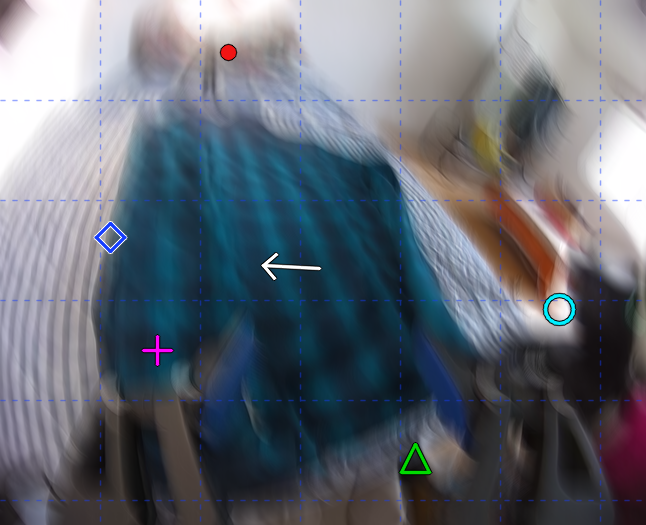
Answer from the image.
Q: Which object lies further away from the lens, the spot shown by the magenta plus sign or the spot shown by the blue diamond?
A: The spot shown by the blue diamond
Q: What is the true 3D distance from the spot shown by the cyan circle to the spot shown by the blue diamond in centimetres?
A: 255 cm
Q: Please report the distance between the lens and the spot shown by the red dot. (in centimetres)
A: 92 cm
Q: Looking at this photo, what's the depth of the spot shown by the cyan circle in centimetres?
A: 151 cm
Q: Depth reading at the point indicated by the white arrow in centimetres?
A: 30 cm
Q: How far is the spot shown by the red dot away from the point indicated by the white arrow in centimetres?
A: 123 cm
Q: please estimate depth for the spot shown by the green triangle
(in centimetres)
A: 43 cm
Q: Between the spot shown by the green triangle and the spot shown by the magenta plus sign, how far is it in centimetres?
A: 54 cm
